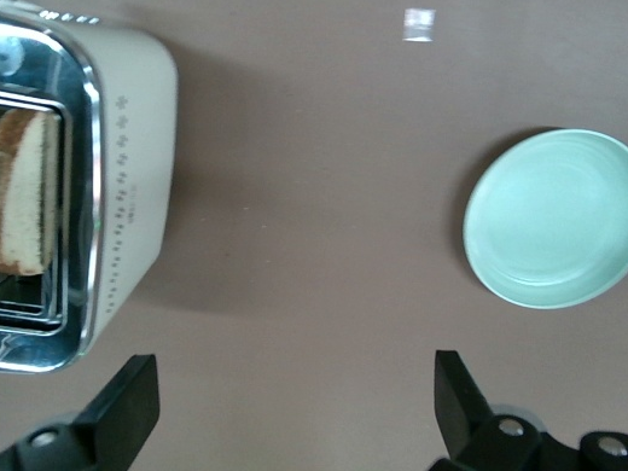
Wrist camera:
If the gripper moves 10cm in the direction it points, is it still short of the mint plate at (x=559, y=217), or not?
Yes.

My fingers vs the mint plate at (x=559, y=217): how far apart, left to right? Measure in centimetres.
My estimate is 25.6cm right.

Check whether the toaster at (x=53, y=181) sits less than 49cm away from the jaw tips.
Yes.

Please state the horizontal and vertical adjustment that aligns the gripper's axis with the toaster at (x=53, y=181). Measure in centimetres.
Shift 16.2cm left and 5.4cm up.

